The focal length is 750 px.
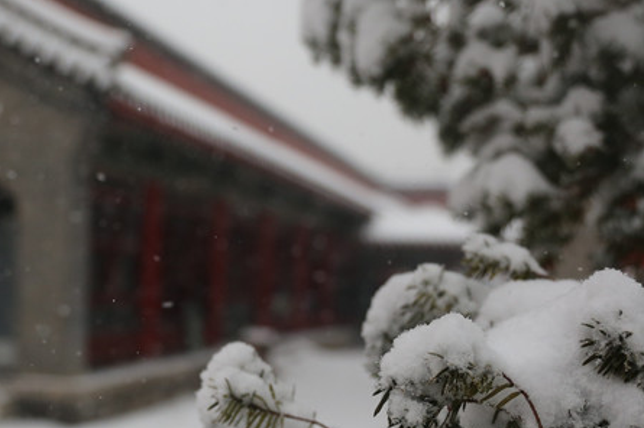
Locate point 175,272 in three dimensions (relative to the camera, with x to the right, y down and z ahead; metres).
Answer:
(-2.00, 0.80, 10.01)

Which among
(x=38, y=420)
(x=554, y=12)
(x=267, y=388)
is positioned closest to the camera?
(x=267, y=388)

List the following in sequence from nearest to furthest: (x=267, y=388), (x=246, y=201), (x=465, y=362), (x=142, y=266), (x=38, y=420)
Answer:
(x=465, y=362), (x=267, y=388), (x=38, y=420), (x=142, y=266), (x=246, y=201)

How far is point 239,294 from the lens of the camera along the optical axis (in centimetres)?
1224

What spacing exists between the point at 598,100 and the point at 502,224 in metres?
0.52

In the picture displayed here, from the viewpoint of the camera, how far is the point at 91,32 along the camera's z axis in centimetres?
798

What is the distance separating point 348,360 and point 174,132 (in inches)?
299

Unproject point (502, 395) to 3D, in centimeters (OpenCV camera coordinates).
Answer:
(27, 27, 112)

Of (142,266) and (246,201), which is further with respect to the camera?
(246,201)

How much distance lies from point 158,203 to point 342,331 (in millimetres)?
9092

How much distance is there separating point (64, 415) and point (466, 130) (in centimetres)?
563

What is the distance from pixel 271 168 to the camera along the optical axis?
10.4m

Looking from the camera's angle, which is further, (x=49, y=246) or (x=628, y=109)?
(x=49, y=246)

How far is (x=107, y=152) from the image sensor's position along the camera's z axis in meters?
7.84

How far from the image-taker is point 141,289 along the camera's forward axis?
28.5ft

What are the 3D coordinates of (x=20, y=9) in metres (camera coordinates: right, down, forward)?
(-3.24, -2.19, 8.02)

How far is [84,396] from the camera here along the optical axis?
7.13 meters

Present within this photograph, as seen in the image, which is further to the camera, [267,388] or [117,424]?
[117,424]

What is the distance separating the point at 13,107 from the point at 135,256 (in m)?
2.30

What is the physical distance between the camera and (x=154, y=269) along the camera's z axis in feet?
28.7

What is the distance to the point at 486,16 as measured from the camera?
2.94 m

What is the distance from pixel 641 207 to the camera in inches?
101

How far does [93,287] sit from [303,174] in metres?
5.15
